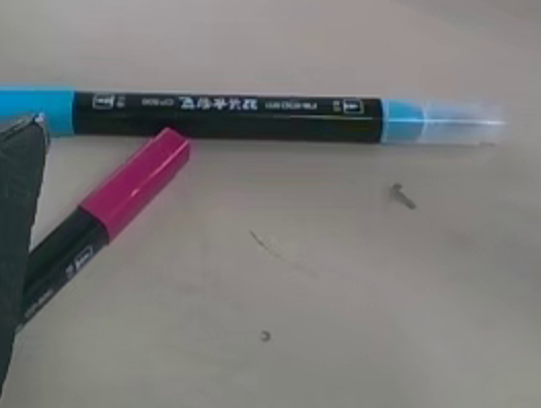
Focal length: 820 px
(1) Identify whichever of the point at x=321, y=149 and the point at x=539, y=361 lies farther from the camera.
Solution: point at x=321, y=149
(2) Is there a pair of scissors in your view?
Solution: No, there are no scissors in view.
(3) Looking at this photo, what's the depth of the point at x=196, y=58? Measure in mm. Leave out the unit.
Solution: 231
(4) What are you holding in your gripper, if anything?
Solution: I can't see anything held; only a dark piece that is probably part of my gripper shows at the left edge, overlapping the pens in view.
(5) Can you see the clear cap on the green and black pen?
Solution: There is a pen with a clear cap, but it's blue and black rather than green and black.
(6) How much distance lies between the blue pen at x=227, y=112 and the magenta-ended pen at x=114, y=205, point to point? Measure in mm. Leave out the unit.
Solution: 40
